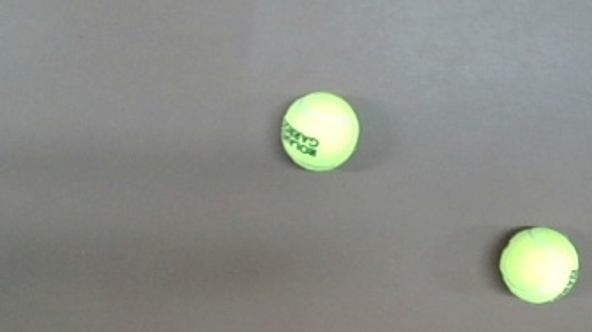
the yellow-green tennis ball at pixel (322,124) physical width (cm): 6.5
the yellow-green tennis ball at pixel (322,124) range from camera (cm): 57.8
